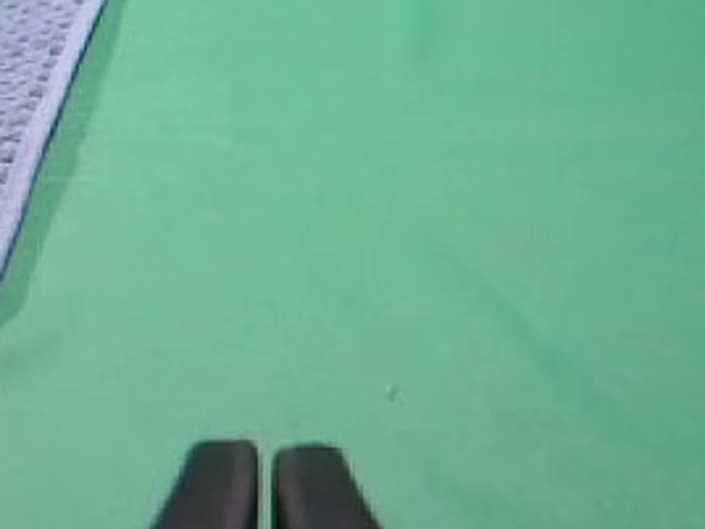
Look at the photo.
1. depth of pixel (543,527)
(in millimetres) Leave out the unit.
334
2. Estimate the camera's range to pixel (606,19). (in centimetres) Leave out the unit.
50.3
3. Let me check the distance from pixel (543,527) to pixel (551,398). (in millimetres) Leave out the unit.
40
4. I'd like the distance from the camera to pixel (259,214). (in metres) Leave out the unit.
0.422
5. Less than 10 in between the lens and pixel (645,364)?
no
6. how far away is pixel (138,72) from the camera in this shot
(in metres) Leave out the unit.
0.479
